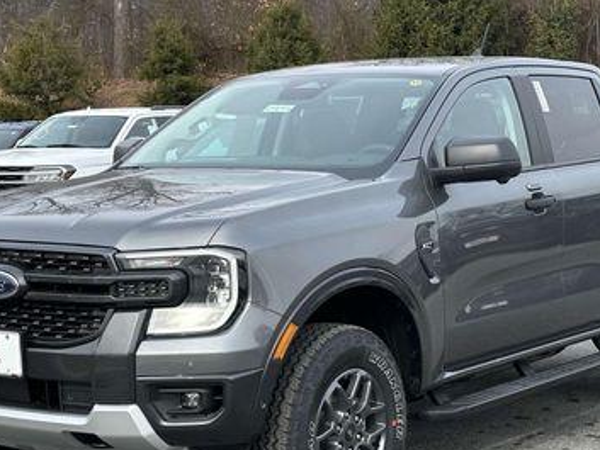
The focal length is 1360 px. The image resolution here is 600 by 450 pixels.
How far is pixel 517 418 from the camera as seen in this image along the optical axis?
726cm

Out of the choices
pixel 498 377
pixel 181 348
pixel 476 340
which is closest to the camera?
pixel 181 348

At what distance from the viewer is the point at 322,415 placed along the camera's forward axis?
515 centimetres

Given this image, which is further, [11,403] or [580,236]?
[580,236]

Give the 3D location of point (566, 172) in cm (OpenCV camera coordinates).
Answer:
(130, -26, 664)

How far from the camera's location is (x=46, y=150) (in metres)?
18.1

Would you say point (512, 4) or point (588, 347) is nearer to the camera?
point (588, 347)

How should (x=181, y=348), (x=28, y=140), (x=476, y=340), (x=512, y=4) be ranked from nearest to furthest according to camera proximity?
(x=181, y=348) < (x=476, y=340) < (x=28, y=140) < (x=512, y=4)

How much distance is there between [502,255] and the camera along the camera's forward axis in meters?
6.06

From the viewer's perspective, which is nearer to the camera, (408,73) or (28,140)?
(408,73)

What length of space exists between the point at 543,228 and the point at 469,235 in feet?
1.98

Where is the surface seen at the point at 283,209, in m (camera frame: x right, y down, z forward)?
(-0.06, -0.06, 5.13)

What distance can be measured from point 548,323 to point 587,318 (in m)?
0.40

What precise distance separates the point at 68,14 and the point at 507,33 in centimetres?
2059

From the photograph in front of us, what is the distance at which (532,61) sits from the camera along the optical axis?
6.92 meters

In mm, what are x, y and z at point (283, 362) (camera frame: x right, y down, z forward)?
(-62, 505, 4983)

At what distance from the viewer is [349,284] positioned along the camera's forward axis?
523 cm

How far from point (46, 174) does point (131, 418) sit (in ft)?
41.2

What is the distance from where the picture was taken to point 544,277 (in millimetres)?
6356

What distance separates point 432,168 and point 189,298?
1.46m

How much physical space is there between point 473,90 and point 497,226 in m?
0.71

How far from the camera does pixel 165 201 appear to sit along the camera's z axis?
529 cm

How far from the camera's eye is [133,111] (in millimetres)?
19017
